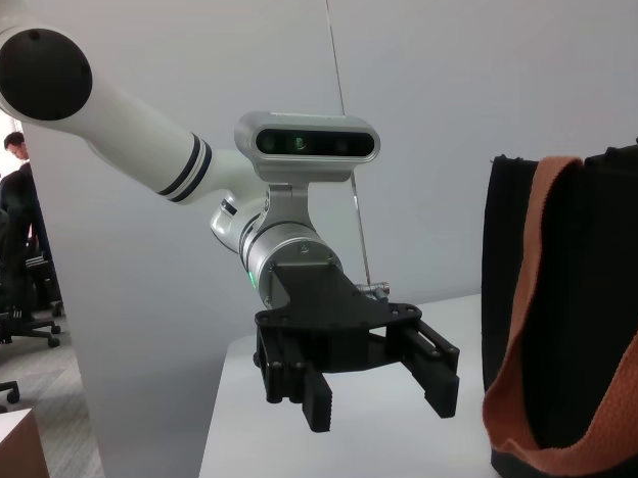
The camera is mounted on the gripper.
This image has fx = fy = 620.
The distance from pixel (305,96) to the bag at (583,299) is 53.3cm.
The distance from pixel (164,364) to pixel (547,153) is 56.7cm.
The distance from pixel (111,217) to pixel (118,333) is 14.9cm.
